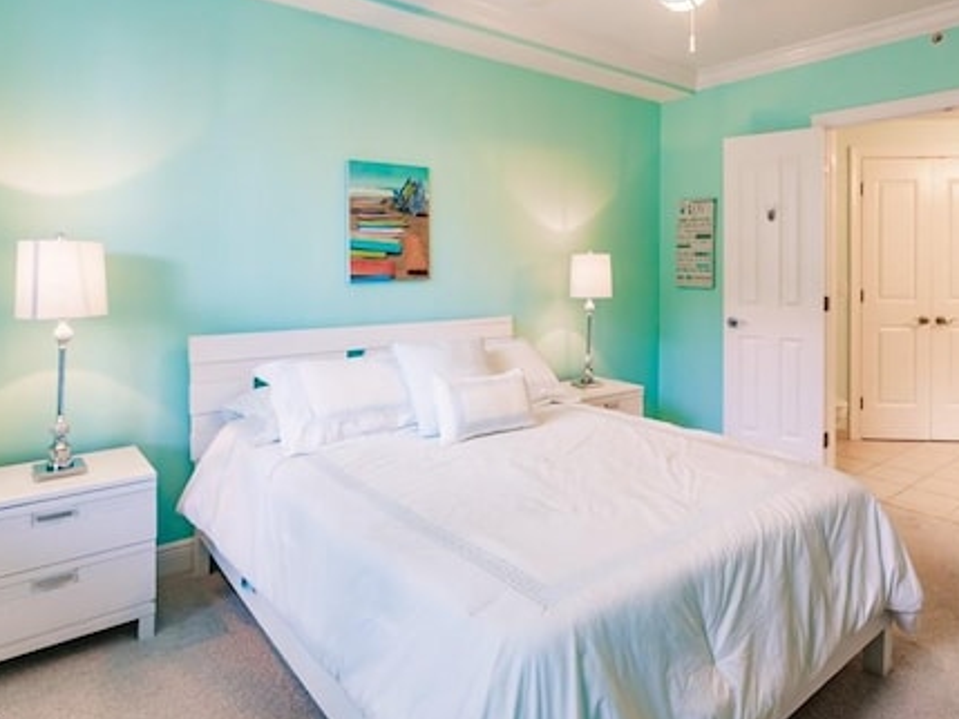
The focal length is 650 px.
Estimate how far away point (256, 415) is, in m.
2.576
